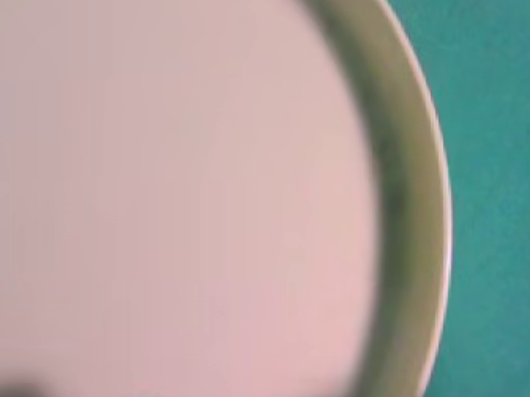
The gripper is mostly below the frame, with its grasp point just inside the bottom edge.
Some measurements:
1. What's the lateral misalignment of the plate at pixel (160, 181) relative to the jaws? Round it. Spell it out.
left by five centimetres
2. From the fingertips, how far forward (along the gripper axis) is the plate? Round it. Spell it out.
eight centimetres
